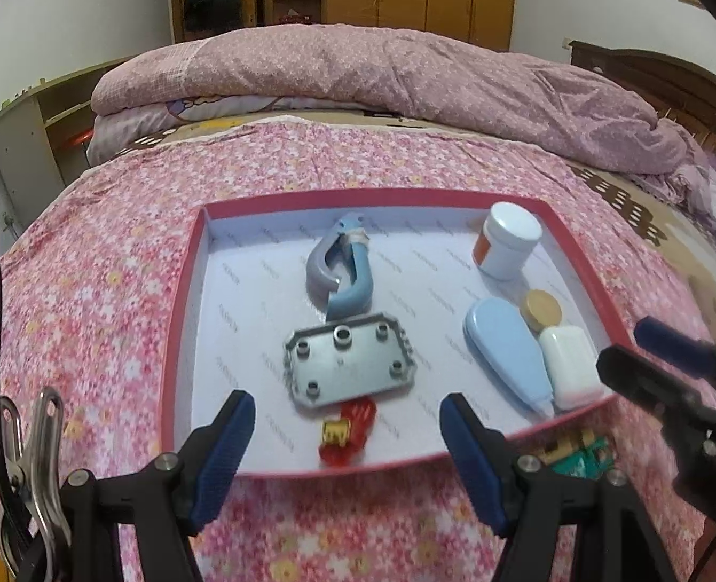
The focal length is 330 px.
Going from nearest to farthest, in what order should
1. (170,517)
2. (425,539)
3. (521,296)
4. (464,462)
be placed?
(170,517) < (464,462) < (425,539) < (521,296)

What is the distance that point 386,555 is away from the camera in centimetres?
11.7

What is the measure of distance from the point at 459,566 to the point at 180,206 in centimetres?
35.3

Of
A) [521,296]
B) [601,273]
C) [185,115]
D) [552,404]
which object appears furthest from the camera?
[185,115]

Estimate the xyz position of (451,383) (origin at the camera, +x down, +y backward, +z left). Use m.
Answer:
(0.052, -0.174, -0.053)

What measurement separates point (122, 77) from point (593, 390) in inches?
37.82

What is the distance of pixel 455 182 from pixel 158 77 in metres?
0.666

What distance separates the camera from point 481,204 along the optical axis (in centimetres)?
24.7

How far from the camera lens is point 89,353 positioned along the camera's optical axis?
0.161 meters

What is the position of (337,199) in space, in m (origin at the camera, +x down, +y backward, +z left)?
(-0.065, -0.227, 0.014)

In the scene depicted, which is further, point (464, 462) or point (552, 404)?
point (552, 404)

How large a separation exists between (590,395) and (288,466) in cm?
17.8

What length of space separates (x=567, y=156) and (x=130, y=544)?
0.855m

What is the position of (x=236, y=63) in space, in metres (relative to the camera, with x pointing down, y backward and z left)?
(-0.480, -0.526, 0.244)

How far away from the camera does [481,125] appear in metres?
0.577

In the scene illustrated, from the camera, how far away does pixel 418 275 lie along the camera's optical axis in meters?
0.220

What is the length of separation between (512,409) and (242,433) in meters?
0.148

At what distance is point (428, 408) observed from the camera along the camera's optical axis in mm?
165

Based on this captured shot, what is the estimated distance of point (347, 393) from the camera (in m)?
0.160

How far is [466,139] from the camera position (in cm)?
48.0

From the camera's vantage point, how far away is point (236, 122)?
0.551 m

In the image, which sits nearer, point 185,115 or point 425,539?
point 425,539

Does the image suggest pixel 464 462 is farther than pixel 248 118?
No
